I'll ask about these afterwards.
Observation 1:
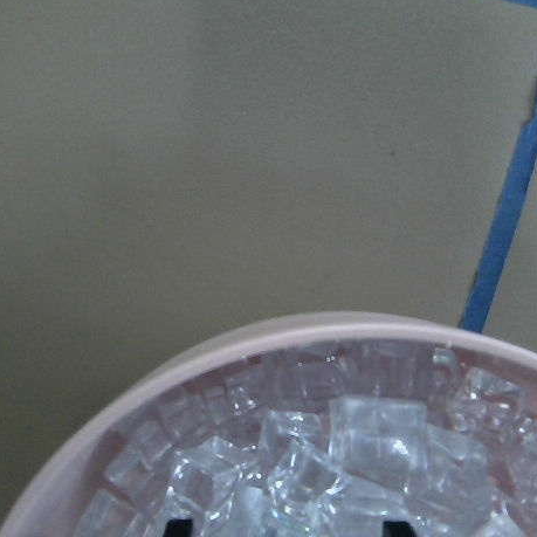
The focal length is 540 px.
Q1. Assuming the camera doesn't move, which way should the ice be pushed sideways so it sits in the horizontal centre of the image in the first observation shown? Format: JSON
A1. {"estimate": "left"}

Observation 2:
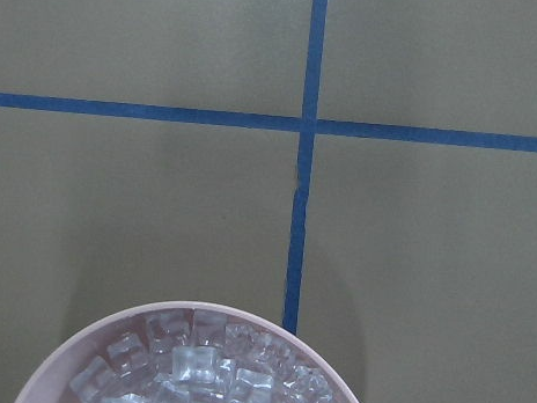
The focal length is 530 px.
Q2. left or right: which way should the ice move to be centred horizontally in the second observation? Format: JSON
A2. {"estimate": "right"}

